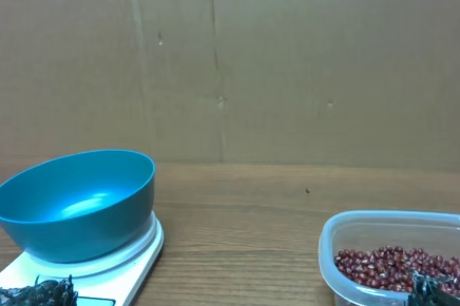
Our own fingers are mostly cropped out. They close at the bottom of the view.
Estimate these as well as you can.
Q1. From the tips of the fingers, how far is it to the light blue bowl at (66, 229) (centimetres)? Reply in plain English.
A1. The light blue bowl at (66, 229) sits 25.9 centimetres from the gripper's fingertips.

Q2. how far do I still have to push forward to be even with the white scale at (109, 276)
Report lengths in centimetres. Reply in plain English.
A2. The remaining forward travel before the fingers are even with the white scale at (109, 276) is 19.6 centimetres.

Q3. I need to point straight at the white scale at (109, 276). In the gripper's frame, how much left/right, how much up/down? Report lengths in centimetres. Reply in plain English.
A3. In the gripper frame, pointing the fingers straight at the white scale at (109, 276) calls for a shift of 13.5 centimetres to the left and 16.5 centimetres down.

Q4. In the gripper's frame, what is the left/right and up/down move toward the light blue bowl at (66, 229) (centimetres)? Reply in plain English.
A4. To center the light blue bowl at (66, 229) on the tool axis, the gripper moves 15.7 centimetres to the left and 9.9 centimetres down.

